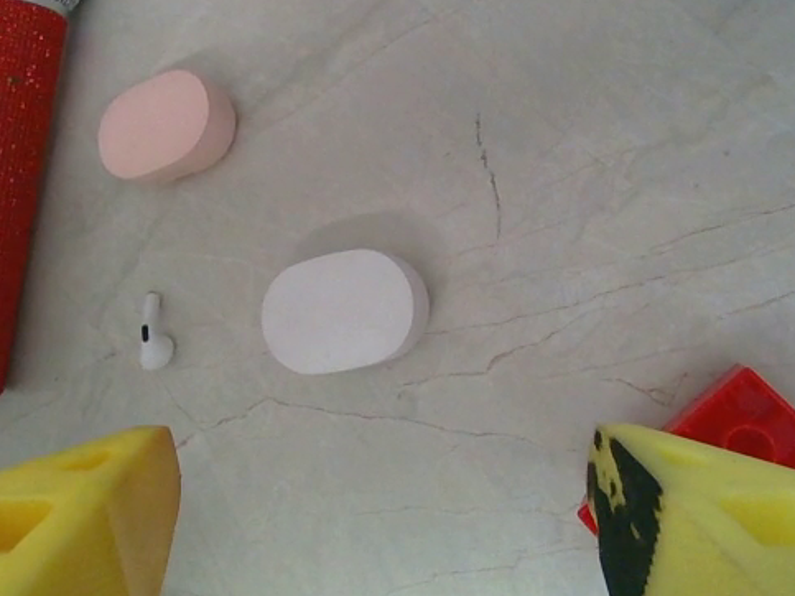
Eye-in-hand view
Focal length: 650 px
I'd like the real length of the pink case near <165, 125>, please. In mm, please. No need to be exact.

Approximately 62 mm.

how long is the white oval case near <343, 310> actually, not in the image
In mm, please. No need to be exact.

Approximately 60 mm.

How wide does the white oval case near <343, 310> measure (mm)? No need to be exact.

Approximately 40 mm.

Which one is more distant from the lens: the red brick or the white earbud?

The white earbud.

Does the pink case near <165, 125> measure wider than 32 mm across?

Yes.

